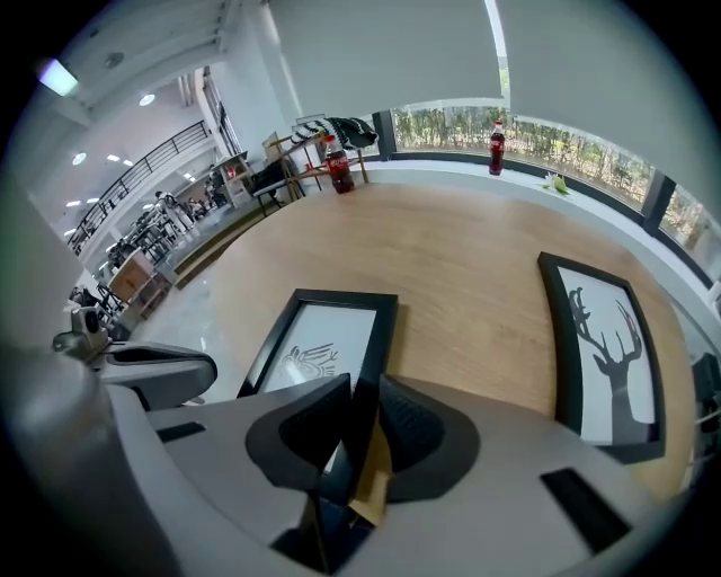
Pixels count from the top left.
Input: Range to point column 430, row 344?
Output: 12.3 centimeters
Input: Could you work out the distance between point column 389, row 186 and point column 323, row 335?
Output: 43.6 centimeters
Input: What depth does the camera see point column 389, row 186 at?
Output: 41.3 centimeters
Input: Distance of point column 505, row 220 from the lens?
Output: 21.4 centimeters
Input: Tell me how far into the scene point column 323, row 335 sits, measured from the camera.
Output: 13.7 centimeters
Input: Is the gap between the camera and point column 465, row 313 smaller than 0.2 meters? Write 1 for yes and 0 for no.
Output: 1
